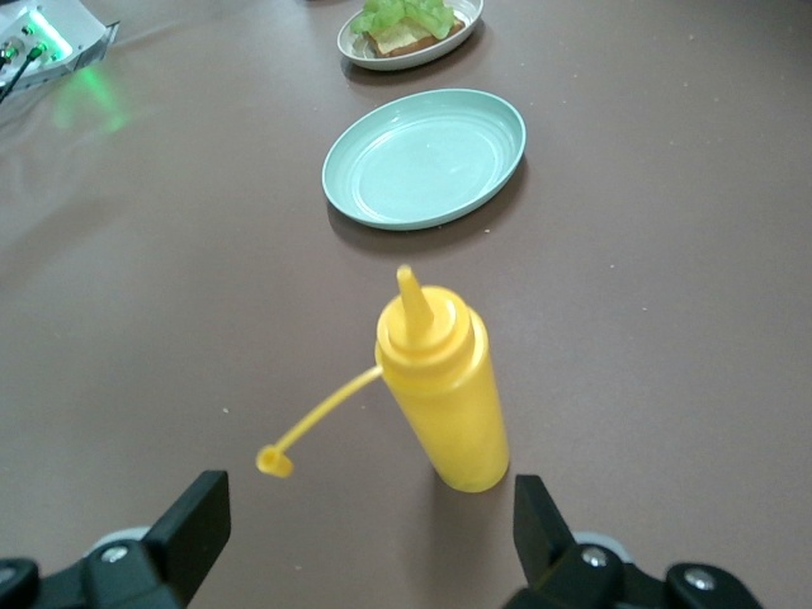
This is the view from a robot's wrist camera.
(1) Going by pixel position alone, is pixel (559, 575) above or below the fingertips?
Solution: below
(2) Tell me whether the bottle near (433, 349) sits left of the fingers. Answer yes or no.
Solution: no
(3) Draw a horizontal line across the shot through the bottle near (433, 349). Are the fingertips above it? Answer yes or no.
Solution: no
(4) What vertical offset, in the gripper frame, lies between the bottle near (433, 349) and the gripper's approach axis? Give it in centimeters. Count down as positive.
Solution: -4.1
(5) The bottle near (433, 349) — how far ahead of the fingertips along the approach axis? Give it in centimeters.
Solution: 2.3
